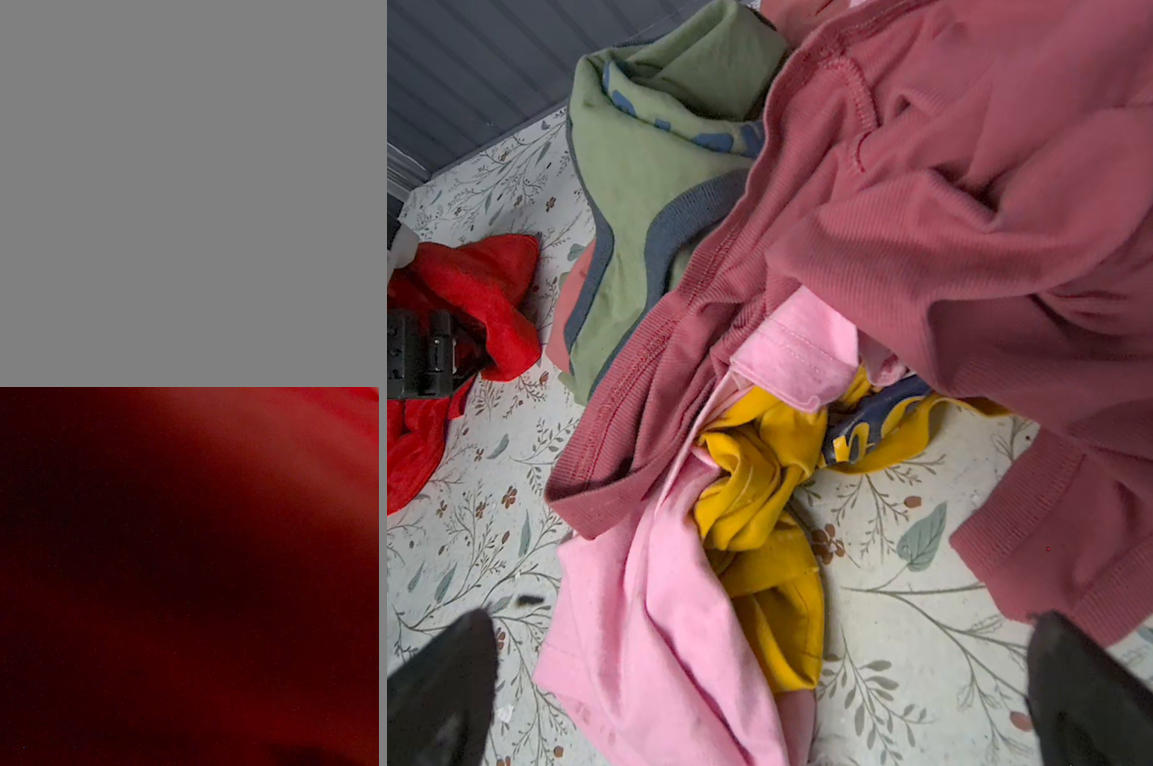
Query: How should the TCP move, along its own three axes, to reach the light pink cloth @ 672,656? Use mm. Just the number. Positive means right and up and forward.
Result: [-39, -139, 92]
